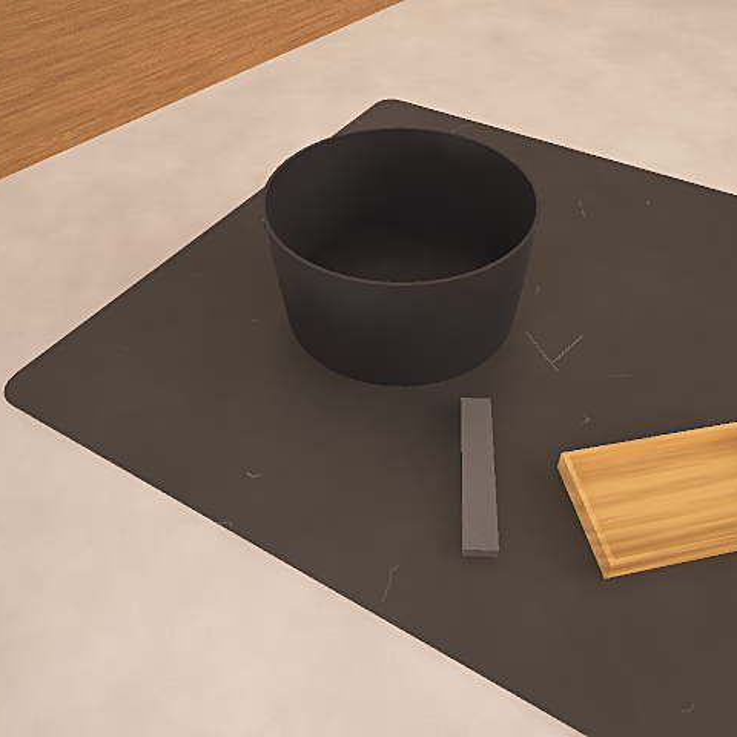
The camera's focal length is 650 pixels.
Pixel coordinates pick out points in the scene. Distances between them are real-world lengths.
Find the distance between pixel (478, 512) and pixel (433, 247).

18cm

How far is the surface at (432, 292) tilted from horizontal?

89°

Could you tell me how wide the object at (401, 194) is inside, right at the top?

13cm

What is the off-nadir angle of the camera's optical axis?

42°

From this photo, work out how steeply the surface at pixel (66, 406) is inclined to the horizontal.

0°

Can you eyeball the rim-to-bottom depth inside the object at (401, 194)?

6cm

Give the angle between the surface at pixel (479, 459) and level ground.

0°

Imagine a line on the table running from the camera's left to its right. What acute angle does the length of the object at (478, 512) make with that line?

85°

